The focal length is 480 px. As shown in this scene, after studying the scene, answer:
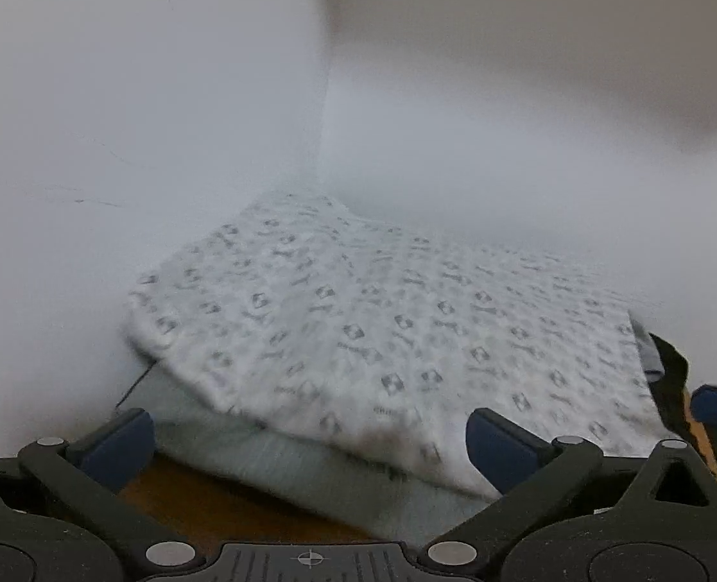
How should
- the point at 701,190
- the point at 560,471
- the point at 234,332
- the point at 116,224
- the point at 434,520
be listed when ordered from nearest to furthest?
the point at 560,471, the point at 434,520, the point at 116,224, the point at 234,332, the point at 701,190

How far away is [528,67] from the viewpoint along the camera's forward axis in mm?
369

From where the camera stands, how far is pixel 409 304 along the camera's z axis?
29.9 centimetres

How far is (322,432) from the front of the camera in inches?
8.45

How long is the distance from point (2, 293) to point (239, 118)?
202 mm

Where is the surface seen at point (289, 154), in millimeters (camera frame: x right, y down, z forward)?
(-58, -118, 400)

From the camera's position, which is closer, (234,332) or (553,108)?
(234,332)

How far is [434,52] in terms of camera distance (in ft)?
1.255

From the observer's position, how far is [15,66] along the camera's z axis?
130mm

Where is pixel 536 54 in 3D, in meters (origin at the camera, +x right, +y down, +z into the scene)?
(0.158, -0.203, 0.361)

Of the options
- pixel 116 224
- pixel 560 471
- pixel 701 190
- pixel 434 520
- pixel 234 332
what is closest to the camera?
pixel 560 471

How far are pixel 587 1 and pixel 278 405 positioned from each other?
40.1cm

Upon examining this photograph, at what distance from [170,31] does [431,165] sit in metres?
0.272

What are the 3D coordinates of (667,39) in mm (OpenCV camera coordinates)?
(280, -221, 319)

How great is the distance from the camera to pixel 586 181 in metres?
0.396

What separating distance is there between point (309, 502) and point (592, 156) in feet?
1.208

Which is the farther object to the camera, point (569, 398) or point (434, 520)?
point (569, 398)

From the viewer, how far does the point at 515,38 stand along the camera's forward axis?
0.360 m

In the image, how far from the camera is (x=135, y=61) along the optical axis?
0.194m

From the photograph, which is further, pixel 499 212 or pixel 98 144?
pixel 499 212

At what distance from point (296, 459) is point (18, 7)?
22.2 centimetres

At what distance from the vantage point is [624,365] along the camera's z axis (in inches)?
11.16
